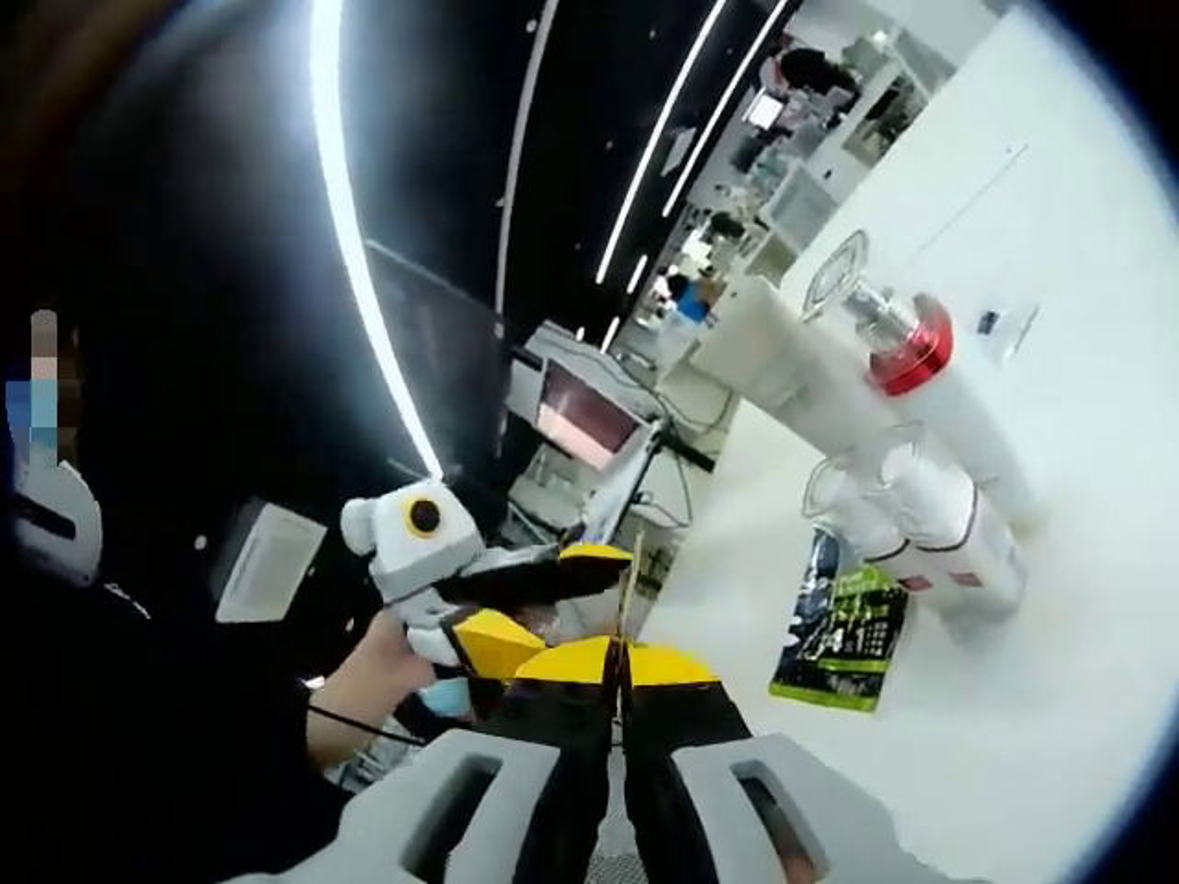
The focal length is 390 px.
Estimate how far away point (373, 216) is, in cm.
176.6
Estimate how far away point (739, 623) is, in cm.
34.4
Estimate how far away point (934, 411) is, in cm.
10.8
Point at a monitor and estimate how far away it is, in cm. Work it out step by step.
Location: (579, 418)
Edge pixels: (541, 393), (619, 449)
Size in pixels = sqrt((619 - 541)^2 + (449 - 393)^2) = 96 px
Actual size: about 21.1 cm
Depth = focal length * actual size / size in pixels = 390 * 21.1 / 96 = 85.7 cm
